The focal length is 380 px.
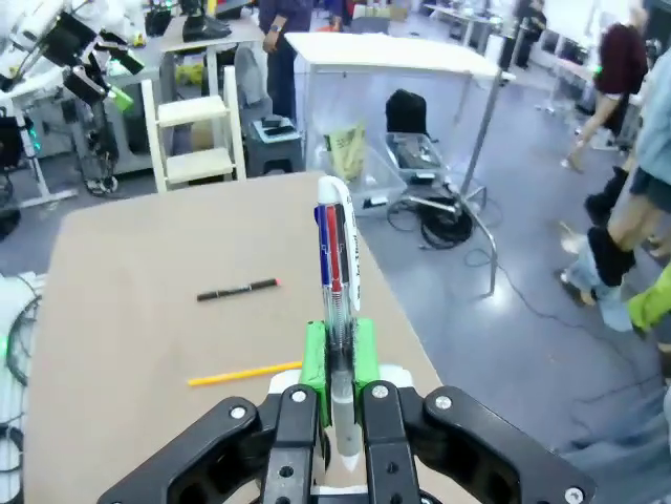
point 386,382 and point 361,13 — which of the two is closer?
point 386,382

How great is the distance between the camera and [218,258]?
622 millimetres

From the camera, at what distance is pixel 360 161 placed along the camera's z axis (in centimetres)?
240.8

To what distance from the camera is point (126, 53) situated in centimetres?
45.0

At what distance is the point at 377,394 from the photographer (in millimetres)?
100

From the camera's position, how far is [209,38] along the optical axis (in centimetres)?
166.2

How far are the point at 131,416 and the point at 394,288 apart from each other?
150.8 centimetres

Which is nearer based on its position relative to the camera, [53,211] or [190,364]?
[190,364]

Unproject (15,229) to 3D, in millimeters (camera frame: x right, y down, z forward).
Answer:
(-2087, -196, 1830)

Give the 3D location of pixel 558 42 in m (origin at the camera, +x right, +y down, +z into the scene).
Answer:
(3.459, -3.376, 4.506)

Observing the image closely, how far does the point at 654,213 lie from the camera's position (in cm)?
133.3

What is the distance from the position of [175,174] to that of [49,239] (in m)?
1.030

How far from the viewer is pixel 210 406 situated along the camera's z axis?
1.437 feet

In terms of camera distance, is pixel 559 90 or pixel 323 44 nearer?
pixel 323 44

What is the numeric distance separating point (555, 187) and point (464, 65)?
5.019 ft

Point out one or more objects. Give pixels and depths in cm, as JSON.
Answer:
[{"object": "whitish pen", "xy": [338, 257], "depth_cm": 12.5}, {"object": "dark pen", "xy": [238, 291], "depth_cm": 57.1}]

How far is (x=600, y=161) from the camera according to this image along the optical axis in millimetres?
3389

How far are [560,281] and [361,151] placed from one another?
4.838 feet
